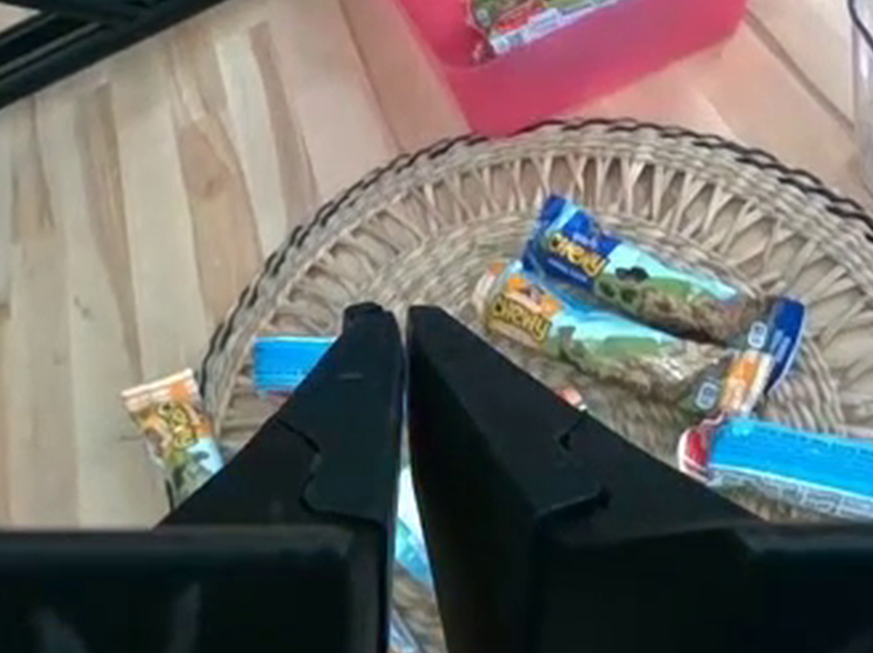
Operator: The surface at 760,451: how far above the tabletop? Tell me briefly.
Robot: Its height is 3.3cm.
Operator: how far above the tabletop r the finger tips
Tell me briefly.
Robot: The tips are 30.0cm up.
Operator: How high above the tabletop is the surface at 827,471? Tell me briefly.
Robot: It's 3.3cm up.
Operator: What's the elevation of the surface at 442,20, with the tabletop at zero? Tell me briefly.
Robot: Its height is 0.0cm.
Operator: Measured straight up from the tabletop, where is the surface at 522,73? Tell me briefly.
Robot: It's 4.9cm up.
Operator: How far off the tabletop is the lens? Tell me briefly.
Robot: The camera is at 39.7cm.
